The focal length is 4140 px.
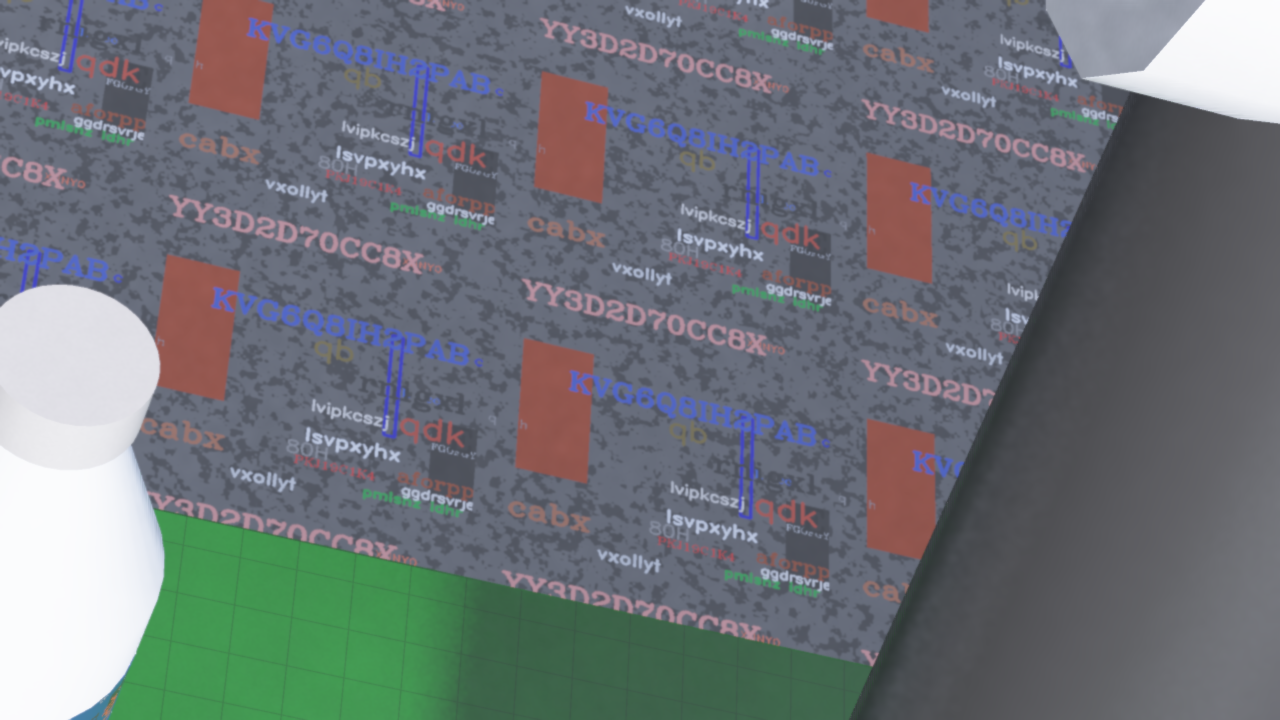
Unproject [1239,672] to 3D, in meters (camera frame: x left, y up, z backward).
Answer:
(-0.085, -0.044, -0.586)

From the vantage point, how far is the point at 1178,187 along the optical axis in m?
0.568

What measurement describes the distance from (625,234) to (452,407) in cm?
15.5

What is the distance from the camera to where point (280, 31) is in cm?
205.6

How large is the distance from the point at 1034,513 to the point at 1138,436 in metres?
0.024

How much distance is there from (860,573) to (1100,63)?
1425mm

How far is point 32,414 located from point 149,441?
1189 mm

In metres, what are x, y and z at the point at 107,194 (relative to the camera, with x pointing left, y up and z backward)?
(0.252, 0.078, -1.957)

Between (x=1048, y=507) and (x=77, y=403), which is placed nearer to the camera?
(x=1048, y=507)

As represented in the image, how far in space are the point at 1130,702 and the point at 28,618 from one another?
0.721 feet

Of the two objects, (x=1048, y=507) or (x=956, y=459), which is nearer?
(x=1048, y=507)

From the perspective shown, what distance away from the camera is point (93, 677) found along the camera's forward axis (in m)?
0.742

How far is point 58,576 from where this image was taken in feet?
2.366

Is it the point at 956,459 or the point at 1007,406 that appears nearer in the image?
the point at 1007,406

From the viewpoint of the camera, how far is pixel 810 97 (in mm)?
2147

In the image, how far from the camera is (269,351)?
6.335 ft

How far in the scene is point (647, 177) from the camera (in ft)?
6.809

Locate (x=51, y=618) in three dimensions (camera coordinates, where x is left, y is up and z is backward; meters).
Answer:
(0.103, -0.045, -0.725)

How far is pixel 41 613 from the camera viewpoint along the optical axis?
0.724 m

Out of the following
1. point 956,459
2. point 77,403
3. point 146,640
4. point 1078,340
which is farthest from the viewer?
point 956,459

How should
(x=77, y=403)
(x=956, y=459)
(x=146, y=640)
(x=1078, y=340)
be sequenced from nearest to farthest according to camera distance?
(x=1078, y=340) < (x=77, y=403) < (x=146, y=640) < (x=956, y=459)

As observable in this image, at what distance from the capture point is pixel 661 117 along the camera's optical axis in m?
2.104

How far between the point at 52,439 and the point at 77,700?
0.067 m
